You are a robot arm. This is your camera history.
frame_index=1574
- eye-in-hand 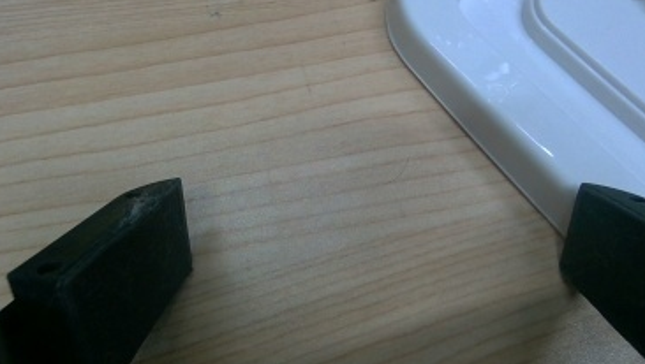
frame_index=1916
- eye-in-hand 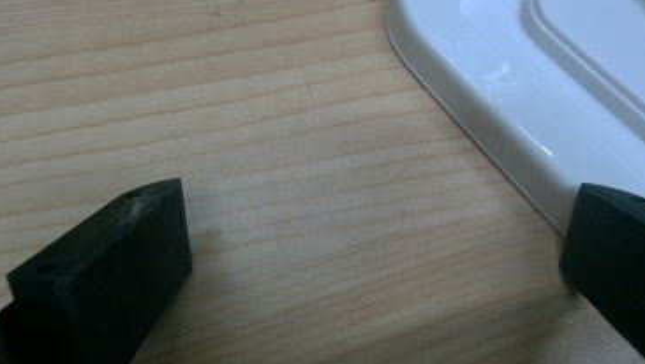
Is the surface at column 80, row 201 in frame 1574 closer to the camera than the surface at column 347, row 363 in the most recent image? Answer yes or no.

No

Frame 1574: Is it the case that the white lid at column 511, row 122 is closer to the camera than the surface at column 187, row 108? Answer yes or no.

Yes

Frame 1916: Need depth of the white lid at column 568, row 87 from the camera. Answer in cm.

11.0 cm

